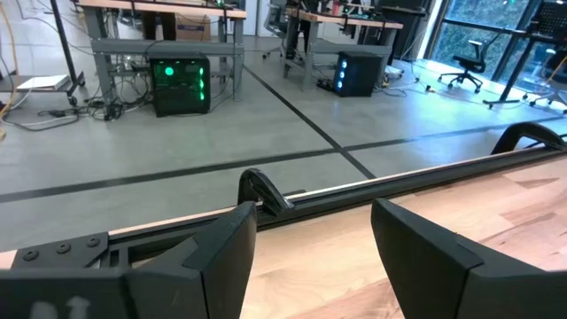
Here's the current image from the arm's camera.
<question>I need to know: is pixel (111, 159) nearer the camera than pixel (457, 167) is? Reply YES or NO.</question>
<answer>NO</answer>
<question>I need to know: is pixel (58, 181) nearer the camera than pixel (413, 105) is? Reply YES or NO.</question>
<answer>YES</answer>
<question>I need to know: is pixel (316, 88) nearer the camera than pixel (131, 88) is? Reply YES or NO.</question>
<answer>NO</answer>
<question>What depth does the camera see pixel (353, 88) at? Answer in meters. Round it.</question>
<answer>3.2m</answer>
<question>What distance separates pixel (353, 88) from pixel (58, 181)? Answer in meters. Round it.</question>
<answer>2.8m</answer>
